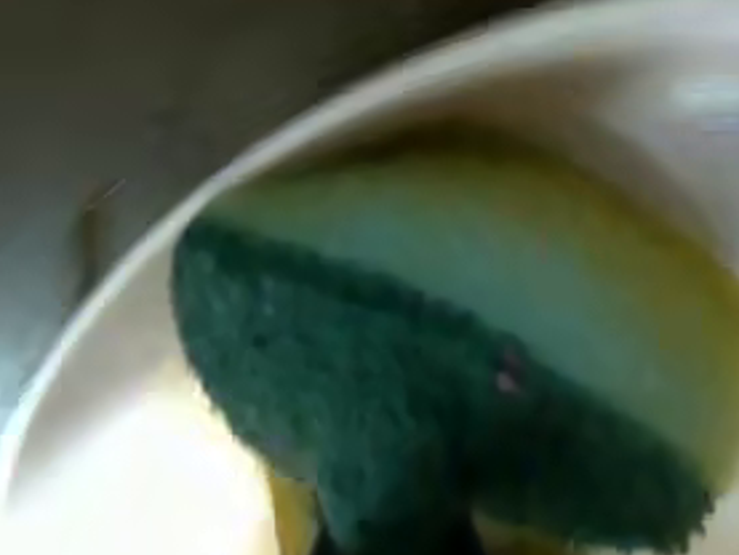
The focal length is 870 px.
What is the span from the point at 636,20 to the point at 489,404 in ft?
0.131

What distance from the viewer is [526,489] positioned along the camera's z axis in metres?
0.087

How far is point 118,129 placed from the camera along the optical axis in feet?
0.342

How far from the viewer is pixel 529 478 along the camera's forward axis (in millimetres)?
86

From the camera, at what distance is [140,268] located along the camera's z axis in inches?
4.28

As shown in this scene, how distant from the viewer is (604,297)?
84 mm

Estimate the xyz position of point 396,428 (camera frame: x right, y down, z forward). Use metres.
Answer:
(0.003, 0.014, 0.082)

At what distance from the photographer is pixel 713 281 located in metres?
0.088

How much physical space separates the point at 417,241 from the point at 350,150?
1.6cm

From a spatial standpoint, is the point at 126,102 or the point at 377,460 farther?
the point at 126,102

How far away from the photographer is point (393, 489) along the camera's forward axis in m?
0.079

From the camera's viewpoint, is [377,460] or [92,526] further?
[92,526]

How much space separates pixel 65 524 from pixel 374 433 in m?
0.059

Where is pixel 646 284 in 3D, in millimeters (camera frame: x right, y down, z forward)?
(28, 1, 85)

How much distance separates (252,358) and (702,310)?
0.151ft

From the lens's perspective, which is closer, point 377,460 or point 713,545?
point 377,460

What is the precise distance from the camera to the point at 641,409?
8.5 cm

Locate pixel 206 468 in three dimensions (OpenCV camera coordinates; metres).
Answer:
(-0.020, 0.023, 0.107)

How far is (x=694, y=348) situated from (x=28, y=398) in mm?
87

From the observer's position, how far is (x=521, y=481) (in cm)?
8.7

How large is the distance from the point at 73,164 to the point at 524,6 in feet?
0.189
